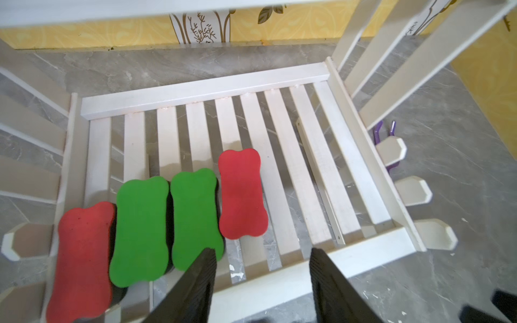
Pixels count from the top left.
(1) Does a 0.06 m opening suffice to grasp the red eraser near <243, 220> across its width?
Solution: Yes
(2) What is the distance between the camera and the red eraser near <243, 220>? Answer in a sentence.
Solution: It's about 0.142 m away.
